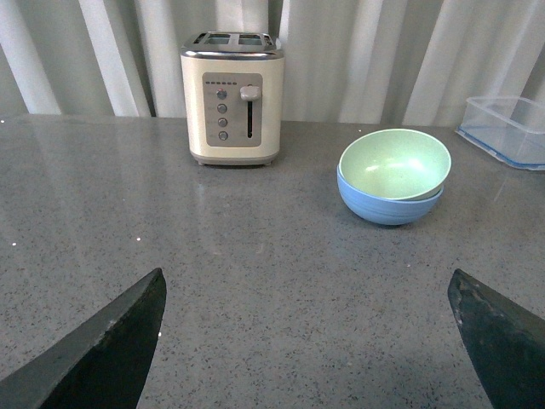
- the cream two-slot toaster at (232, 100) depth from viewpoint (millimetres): 487
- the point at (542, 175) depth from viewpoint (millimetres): 589
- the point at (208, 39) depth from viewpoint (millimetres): 533
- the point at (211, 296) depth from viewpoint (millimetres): 329
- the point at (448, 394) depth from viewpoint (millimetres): 256
